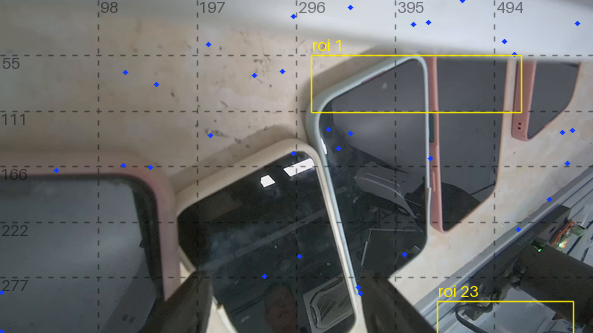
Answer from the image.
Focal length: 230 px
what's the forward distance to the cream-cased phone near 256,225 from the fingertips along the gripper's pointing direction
Approximately 0.02 m.
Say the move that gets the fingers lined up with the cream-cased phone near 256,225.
0.01 m to the left, then 0.01 m up.
